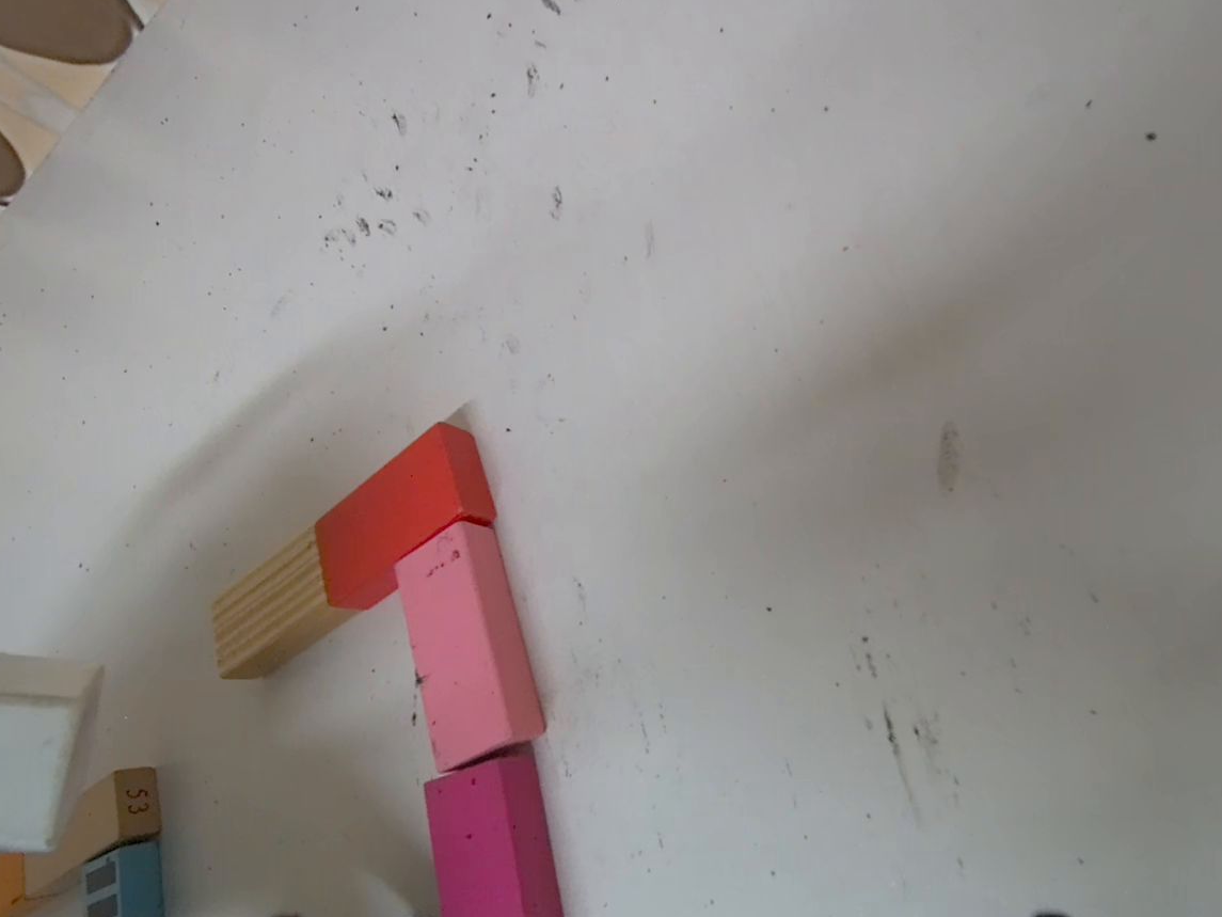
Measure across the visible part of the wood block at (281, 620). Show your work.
Physical size ≈ 3.1 cm
Edges: (249, 574), (302, 651)
Apparent size = sqrt((302 - 249)^2 + (651 - 574)^2) = 93 px
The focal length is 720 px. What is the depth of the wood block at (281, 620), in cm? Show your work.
Distance = focal length * physical size / apparent size = 720 * 3.1 / 93 = 24.0 cm
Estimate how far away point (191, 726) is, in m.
0.286
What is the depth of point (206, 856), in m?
0.271
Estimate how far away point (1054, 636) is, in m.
0.152
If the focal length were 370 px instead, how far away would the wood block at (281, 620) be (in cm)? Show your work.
Distance = focal length * physical size / apparent size = 370 * 3.1 / 93 = 12.3 cm
